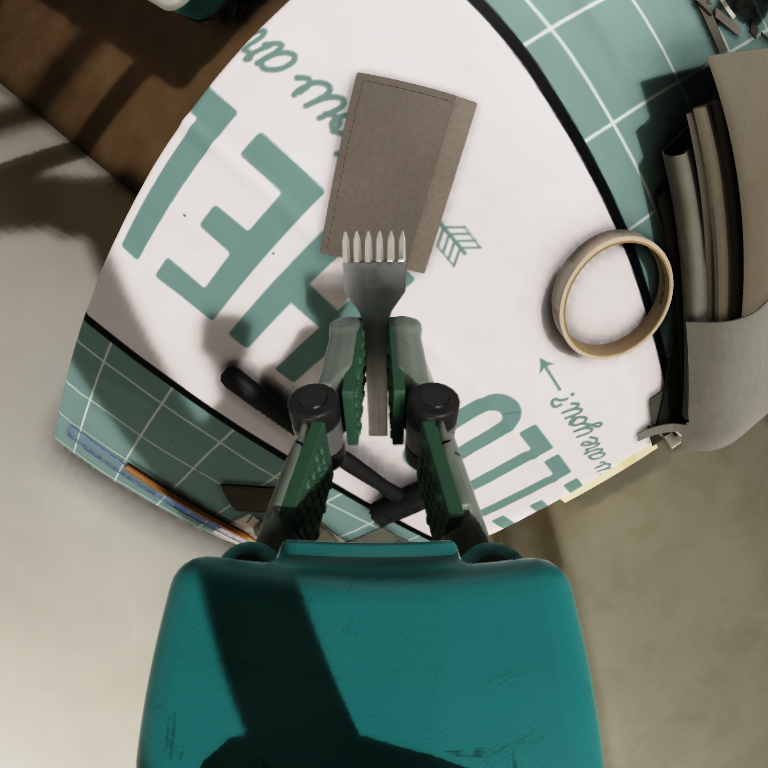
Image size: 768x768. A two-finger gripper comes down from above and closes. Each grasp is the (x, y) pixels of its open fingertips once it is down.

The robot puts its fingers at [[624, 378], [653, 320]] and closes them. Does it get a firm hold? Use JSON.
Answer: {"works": false, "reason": "finger_hits_object"}

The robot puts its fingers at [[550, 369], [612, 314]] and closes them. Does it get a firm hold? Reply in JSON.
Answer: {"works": true}

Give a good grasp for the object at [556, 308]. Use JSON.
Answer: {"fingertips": [[562, 348], [621, 218]]}

